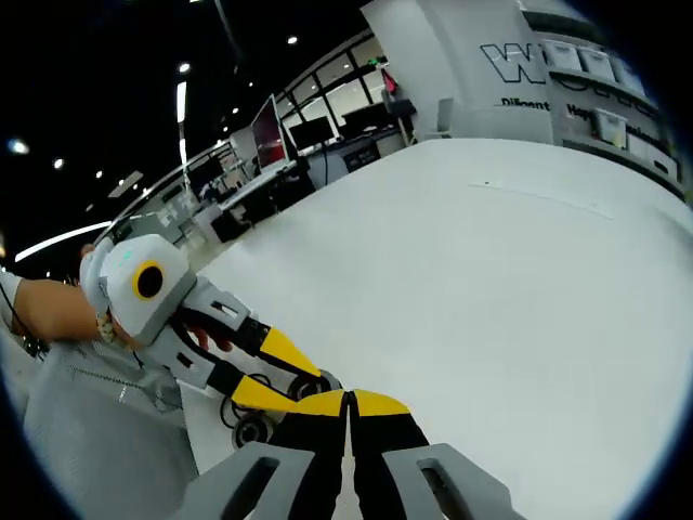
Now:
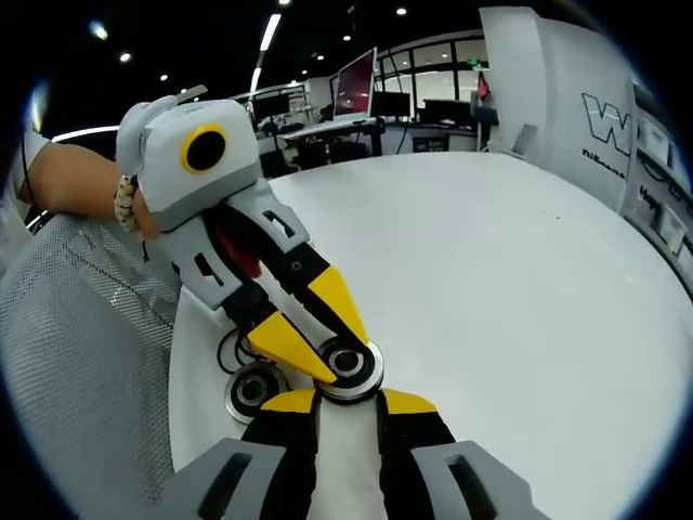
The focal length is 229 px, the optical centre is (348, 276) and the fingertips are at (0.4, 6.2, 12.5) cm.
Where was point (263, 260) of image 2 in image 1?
[227, 336]
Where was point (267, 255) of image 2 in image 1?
[226, 334]
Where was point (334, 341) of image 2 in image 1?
[298, 380]
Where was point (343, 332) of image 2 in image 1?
[300, 372]
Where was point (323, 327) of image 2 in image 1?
[287, 372]
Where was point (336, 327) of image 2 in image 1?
[294, 370]
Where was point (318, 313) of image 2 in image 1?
[278, 364]
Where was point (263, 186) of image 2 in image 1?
[203, 282]
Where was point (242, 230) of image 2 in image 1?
[201, 322]
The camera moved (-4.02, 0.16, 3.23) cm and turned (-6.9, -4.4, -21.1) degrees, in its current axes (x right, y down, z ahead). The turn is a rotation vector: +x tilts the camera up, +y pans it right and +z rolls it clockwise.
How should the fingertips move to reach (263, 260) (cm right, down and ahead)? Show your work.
Same point in image 1: (227, 336)
Lens distortion: too large to triangulate
Depth ≈ 14.4 cm
Right of the camera ≈ -5.6 cm
Down from the camera ≈ -1.0 cm
Offset = (right, down, depth) - fingertips = (-5.6, -1.0, 14.4) - (0.4, 6.2, 12.5) = (-6.0, -7.2, 1.9) cm
Between the fingers? no
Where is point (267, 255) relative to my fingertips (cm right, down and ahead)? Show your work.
Same point in image 1: (226, 334)
Lens distortion: too large to triangulate
Depth ≈ 13.8 cm
Right of the camera ≈ -5.1 cm
Down from the camera ≈ -1.3 cm
Offset = (right, down, depth) - fingertips = (-5.1, -1.3, 13.8) - (0.4, 6.2, 12.5) = (-5.5, -7.5, 1.3) cm
Between the fingers? no
